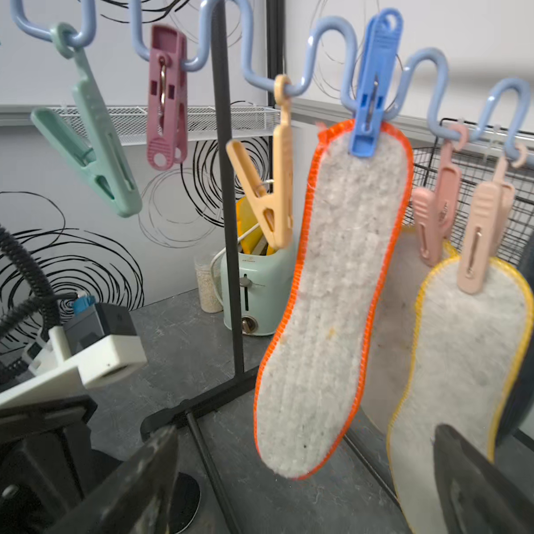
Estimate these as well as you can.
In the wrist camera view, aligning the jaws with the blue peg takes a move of 0.03 metres to the right and 0.10 metres up.
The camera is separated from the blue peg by 0.14 metres.
